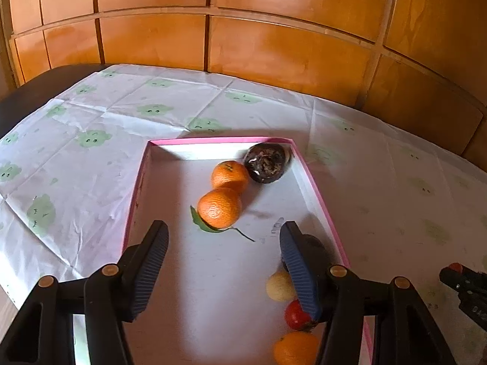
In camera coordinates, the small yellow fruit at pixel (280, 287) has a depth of 15.6 centimetres.
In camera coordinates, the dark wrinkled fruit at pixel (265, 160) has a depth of 25.0 centimetres.
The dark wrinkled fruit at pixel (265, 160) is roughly 4.8 centimetres across.
